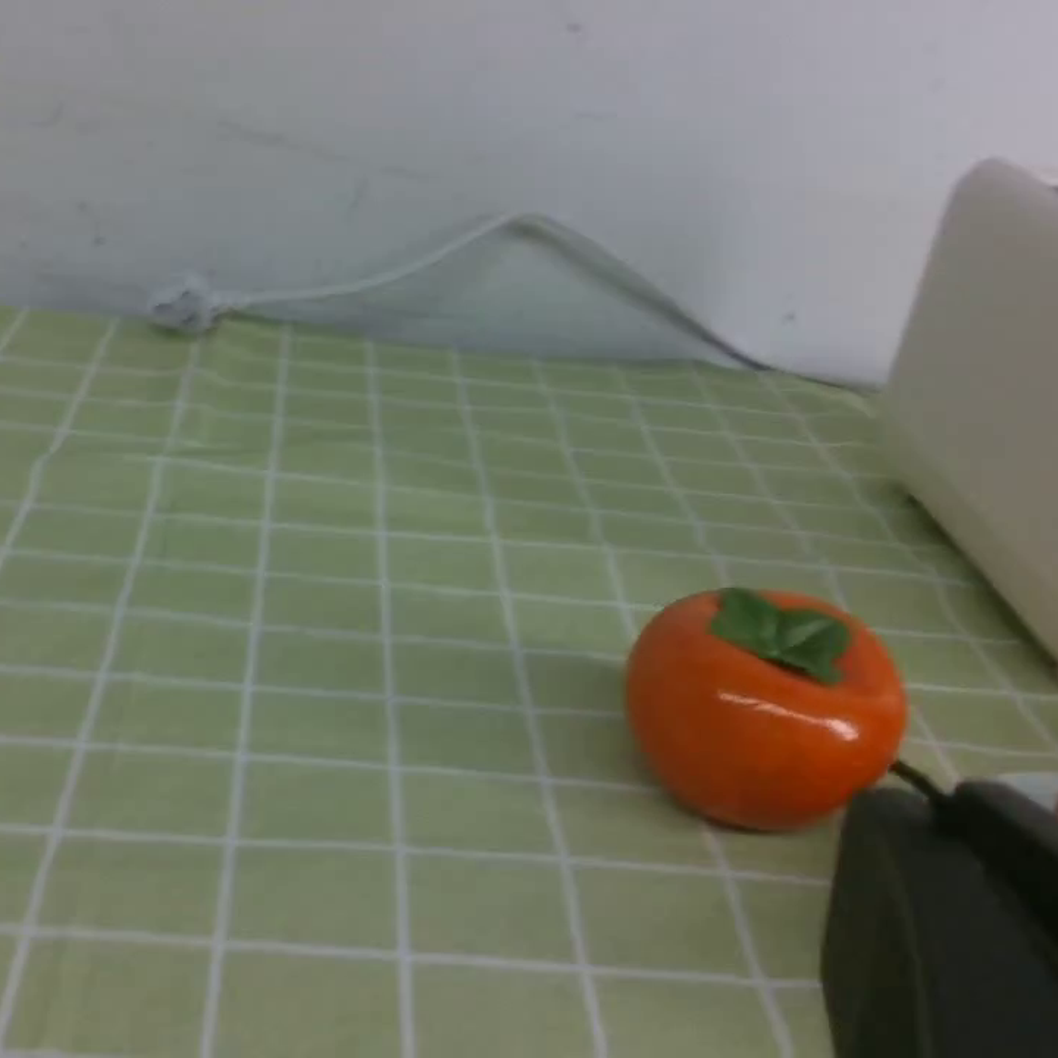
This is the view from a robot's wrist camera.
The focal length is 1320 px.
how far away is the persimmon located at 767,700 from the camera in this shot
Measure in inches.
14.1 inches
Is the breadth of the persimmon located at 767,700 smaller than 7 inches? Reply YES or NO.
YES
